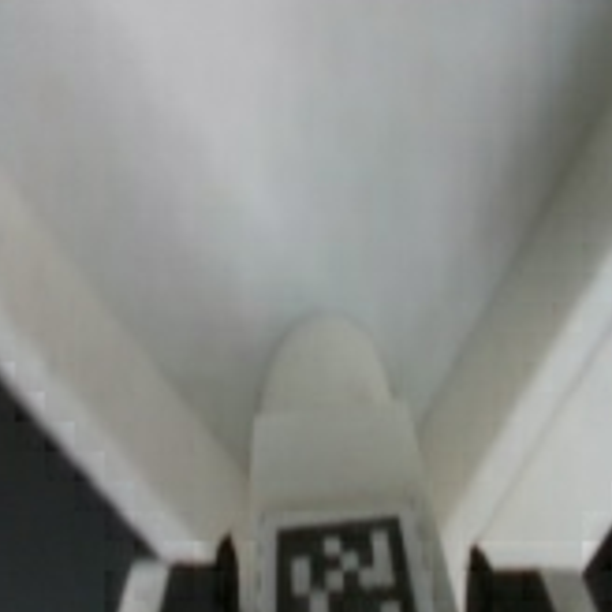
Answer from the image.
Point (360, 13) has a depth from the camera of 127 millimeters.
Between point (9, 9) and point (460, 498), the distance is 112 millimeters.
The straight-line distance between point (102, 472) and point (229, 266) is 38 millimeters.
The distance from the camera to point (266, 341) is 143 millimeters.
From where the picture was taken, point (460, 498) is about 124 millimeters away.
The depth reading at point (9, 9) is 126 millimeters.
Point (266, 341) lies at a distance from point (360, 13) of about 48 millimeters.
